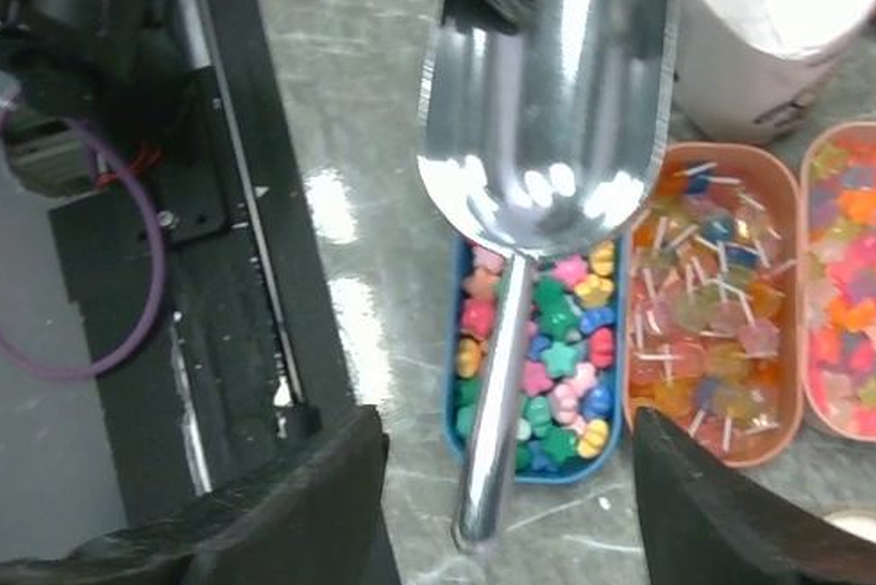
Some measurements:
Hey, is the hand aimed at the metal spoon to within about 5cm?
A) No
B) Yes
B
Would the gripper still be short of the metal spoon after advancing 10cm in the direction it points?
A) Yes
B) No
B
